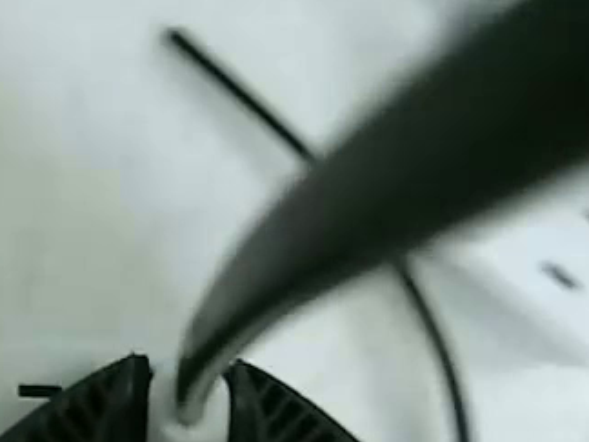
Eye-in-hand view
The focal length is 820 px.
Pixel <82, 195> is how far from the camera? Maybe 0.148 metres.
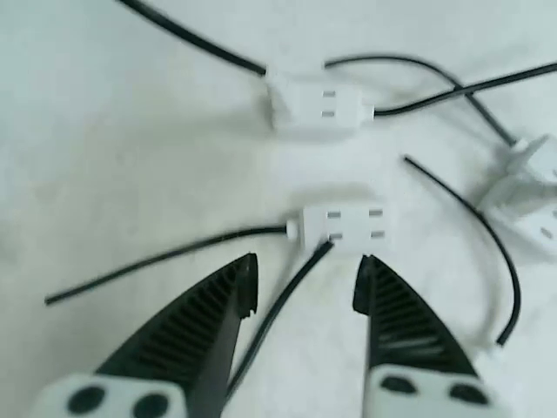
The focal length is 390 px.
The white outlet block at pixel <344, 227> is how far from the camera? Maybe 0.213 metres.
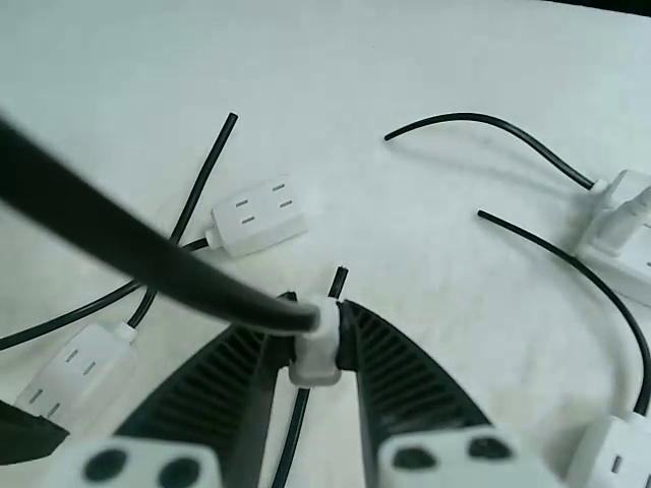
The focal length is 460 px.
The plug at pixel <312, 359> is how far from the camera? Maybe 0.124 metres.
